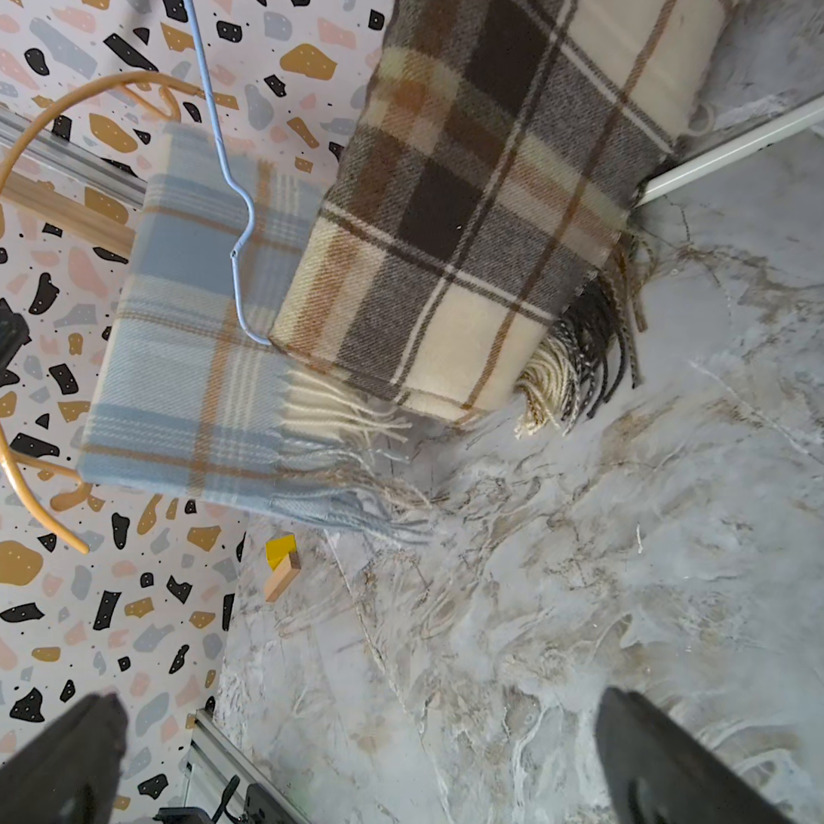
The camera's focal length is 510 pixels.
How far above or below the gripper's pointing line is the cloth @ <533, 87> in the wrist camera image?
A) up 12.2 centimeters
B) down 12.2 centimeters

A

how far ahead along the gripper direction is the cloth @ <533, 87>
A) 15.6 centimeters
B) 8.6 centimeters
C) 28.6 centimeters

C

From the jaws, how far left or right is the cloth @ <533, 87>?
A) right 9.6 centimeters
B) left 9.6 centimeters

A

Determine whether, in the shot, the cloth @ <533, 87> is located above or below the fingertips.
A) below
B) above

B

